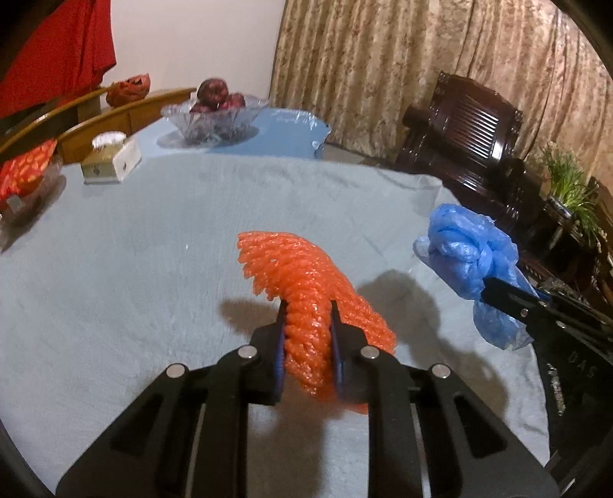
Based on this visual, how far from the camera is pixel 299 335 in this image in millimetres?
86

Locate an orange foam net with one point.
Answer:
[303,287]

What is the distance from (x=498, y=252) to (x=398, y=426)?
15.2 cm

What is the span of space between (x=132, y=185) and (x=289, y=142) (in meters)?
0.360

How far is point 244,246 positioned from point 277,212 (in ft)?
0.569

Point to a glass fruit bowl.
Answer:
(215, 115)

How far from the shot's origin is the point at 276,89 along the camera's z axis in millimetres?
1985

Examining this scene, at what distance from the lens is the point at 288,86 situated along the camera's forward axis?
1.910 metres

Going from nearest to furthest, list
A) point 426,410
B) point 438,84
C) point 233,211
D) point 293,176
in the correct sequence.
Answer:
point 426,410, point 233,211, point 293,176, point 438,84

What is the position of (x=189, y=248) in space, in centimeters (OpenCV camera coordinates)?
(-12.6, -0.3, 22.8)

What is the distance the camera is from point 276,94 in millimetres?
2014

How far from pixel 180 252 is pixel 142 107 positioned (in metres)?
1.122

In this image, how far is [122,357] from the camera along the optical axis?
13.3 centimetres

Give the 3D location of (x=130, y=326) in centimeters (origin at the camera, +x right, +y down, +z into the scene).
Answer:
(-15.6, 6.5, 15.4)

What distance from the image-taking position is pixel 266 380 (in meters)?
0.069

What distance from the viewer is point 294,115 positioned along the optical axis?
738 millimetres

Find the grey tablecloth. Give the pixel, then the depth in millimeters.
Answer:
(134,268), 197 millimeters

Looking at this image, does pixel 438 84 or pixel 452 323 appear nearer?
pixel 452 323

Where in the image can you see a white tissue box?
(111, 161)

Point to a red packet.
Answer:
(23, 172)

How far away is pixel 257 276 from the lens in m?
0.119

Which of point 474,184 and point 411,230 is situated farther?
point 474,184
